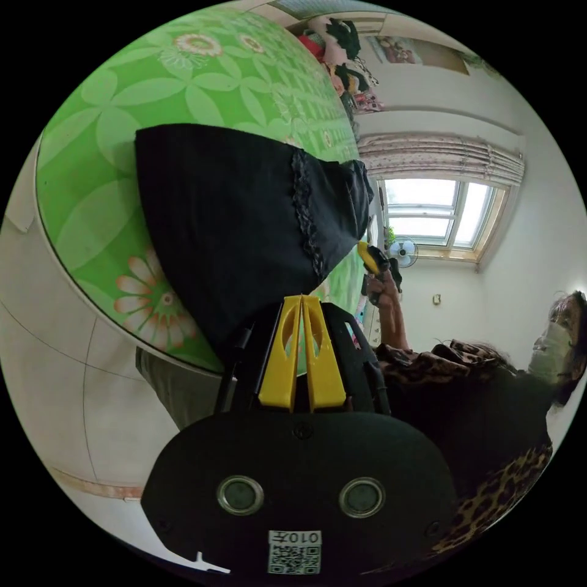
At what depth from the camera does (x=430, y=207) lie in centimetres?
203.0

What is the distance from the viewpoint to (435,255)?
99.58 inches

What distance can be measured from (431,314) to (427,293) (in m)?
0.40

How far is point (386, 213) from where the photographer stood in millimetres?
2402

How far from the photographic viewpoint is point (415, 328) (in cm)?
244.8

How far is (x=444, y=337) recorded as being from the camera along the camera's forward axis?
211.9 centimetres

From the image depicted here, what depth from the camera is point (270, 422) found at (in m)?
0.05

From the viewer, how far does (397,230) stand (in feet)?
8.89

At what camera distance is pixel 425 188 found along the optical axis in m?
1.77

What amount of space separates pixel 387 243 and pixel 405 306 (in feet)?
3.91

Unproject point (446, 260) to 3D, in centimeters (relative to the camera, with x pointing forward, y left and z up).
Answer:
(246.7, -287.4, 74.7)

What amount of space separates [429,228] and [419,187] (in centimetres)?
89.4

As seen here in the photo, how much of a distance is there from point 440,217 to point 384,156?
5.405 feet

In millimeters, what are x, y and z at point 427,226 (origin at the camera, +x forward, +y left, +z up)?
(2343, -2350, 1290)

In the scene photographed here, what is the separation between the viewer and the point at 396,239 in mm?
2641

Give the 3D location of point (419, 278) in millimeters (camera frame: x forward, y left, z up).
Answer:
(2711, -2335, 392)

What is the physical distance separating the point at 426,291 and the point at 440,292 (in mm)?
270
